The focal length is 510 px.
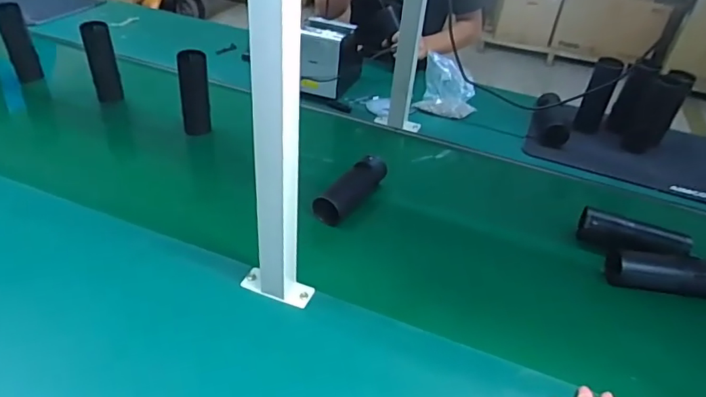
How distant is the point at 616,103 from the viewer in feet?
3.935

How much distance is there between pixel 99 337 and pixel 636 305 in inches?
30.80

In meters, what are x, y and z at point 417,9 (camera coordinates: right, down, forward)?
(0.126, -0.370, 0.990)

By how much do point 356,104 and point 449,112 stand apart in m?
0.224

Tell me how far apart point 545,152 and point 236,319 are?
99.5 cm

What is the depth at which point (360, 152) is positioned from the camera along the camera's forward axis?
4.162 ft

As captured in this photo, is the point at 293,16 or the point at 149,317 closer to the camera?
the point at 293,16

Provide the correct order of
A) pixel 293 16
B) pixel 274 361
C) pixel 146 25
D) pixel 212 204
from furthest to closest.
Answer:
pixel 146 25, pixel 212 204, pixel 274 361, pixel 293 16

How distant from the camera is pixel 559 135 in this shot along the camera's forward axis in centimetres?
113.6

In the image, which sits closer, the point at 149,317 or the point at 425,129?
the point at 149,317

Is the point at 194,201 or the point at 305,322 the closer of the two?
the point at 305,322

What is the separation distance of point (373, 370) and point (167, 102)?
0.794 metres

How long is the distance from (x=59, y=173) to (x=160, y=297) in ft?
2.606

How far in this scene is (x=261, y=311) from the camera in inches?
27.26

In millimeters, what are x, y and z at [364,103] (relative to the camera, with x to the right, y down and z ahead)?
(29, -229, 1229)

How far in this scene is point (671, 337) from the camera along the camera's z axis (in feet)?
2.417

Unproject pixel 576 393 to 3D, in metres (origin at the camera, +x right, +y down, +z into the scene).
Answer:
(0.268, 0.235, 0.608)

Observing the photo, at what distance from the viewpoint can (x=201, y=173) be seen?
1.126m

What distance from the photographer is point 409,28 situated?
3.377ft

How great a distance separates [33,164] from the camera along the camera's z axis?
1327 millimetres

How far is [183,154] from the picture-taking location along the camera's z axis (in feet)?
3.688

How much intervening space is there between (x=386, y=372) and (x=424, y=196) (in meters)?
0.780

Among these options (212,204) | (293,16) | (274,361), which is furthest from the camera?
(212,204)
